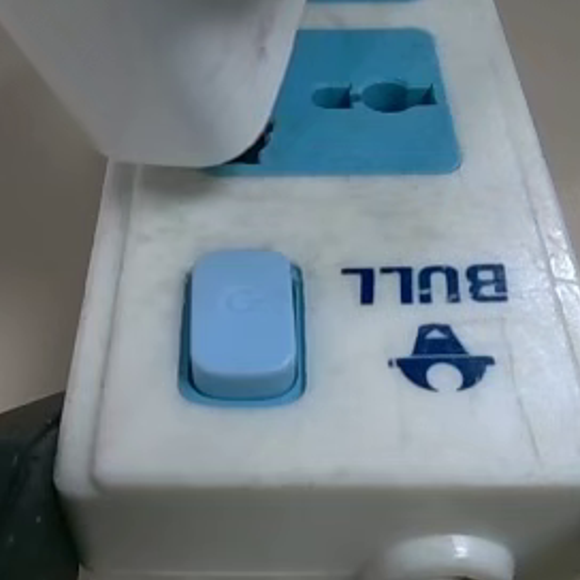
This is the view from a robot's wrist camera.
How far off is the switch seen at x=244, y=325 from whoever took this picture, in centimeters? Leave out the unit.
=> 8.6
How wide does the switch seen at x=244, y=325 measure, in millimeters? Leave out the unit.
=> 12
